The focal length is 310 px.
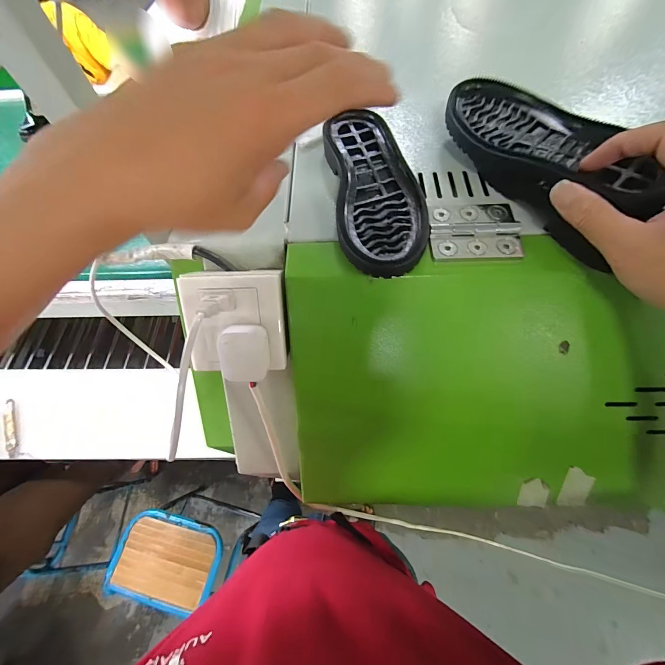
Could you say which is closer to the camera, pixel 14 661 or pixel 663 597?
pixel 663 597

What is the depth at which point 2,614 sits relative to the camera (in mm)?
1243

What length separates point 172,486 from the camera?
1429 mm

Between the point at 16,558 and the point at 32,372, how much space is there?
66.2cm

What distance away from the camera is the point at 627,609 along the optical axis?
1090 mm

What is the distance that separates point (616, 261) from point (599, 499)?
0.881 ft

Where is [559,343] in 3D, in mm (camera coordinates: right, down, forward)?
(205, 10, 281)

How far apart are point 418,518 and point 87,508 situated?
1.497m

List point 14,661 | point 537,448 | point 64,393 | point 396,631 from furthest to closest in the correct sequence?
1. point 14,661
2. point 64,393
3. point 537,448
4. point 396,631

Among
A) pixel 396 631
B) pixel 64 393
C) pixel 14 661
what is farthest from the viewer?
pixel 14 661

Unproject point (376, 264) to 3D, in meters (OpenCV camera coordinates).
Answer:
(0.036, -0.056, 0.256)

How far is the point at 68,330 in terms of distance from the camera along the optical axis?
3.292 feet

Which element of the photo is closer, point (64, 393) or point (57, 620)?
point (64, 393)

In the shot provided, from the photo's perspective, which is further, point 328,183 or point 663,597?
point 663,597

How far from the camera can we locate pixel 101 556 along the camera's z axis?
4.369 feet

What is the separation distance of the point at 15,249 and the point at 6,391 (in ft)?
3.664

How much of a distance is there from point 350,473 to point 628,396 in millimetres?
285

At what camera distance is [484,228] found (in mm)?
276

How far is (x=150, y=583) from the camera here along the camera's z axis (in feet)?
2.957

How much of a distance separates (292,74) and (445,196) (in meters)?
0.197

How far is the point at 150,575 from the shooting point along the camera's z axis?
2.980ft

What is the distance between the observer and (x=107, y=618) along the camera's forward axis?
1253 millimetres

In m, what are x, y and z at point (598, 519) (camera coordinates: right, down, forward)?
(1.069, 0.752, 1.248)
